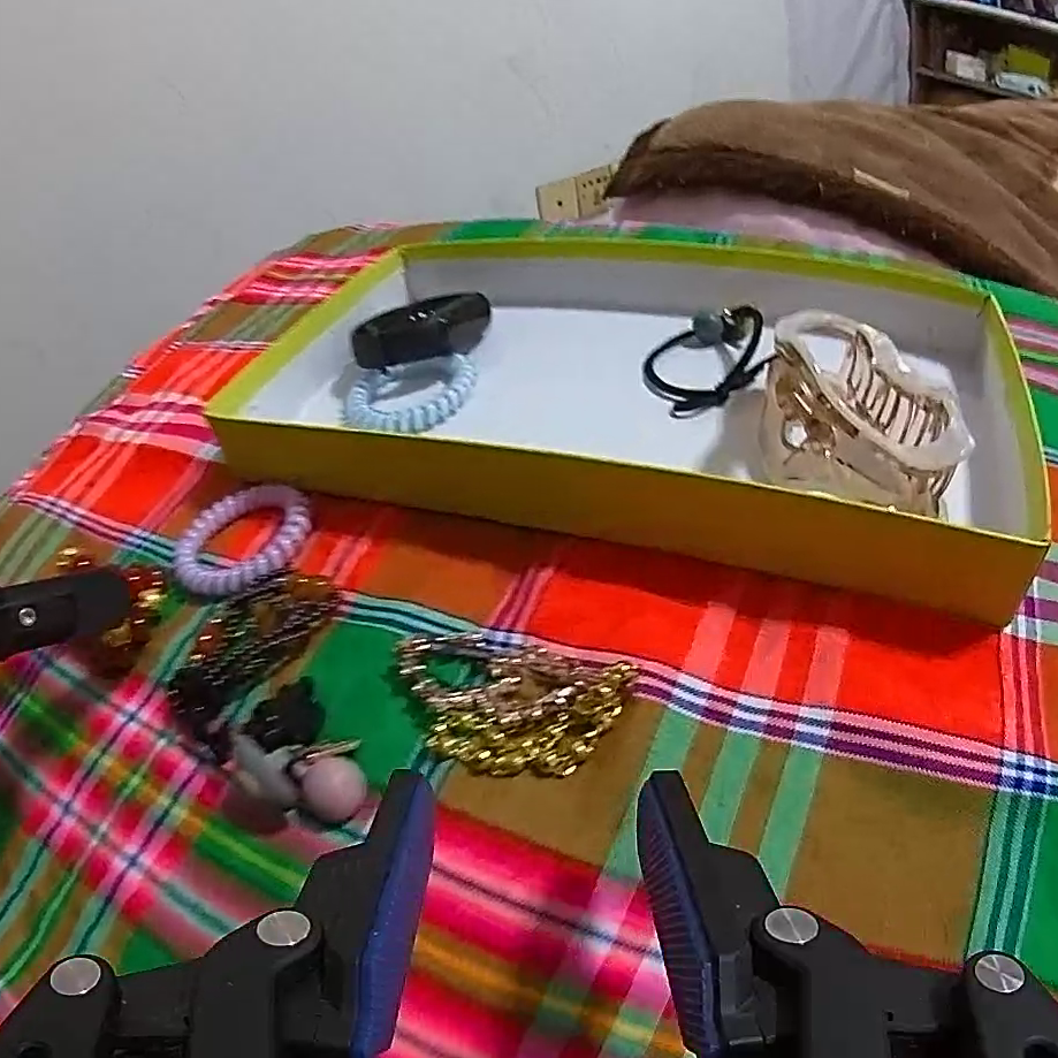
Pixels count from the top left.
The object referred to as the gold charm at <538, 713> is roughly 51 millimeters long.
